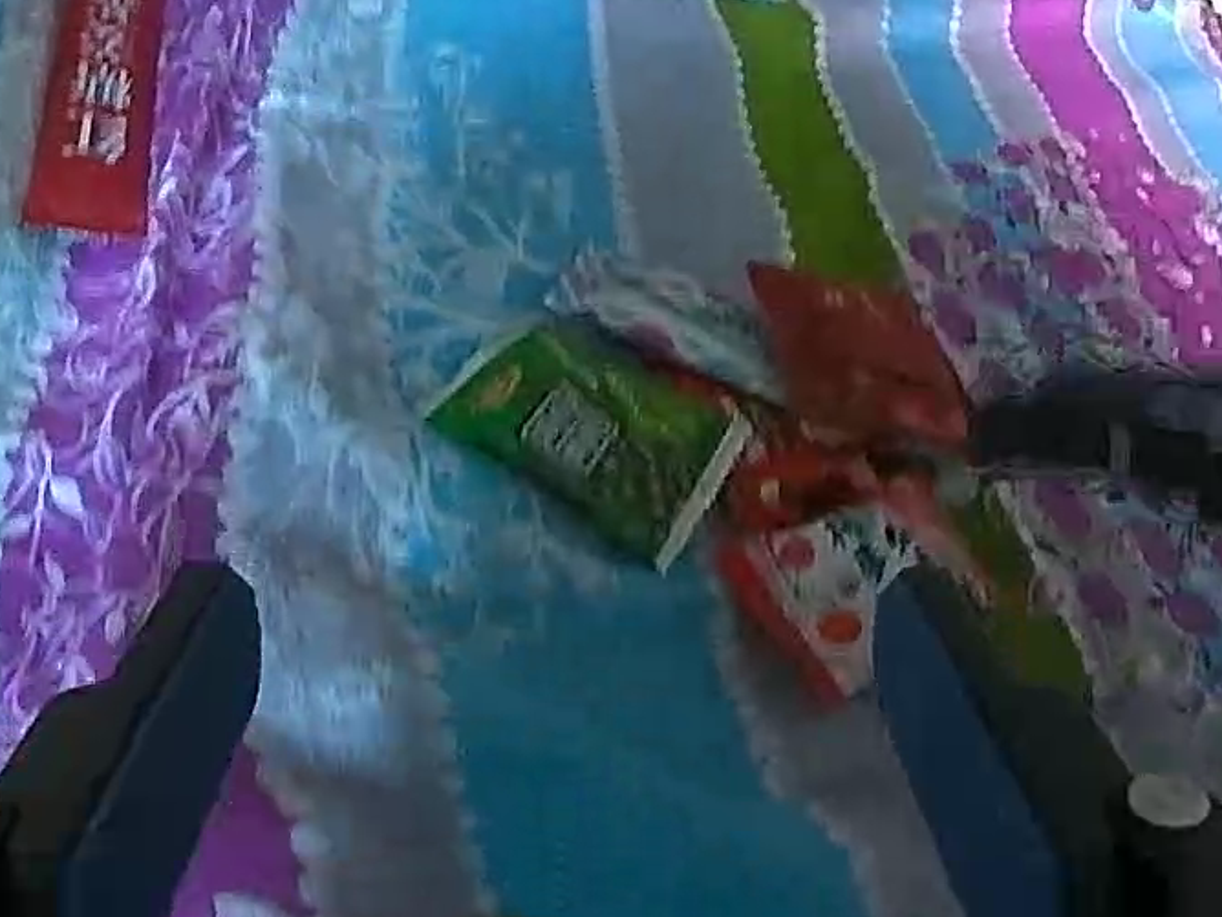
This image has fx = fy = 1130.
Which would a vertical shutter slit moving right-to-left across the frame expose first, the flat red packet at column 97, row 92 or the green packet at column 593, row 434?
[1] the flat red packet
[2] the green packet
2
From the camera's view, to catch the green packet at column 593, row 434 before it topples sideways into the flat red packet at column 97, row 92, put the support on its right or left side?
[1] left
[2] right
1
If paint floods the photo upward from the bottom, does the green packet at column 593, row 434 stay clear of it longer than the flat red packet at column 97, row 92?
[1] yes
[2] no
2
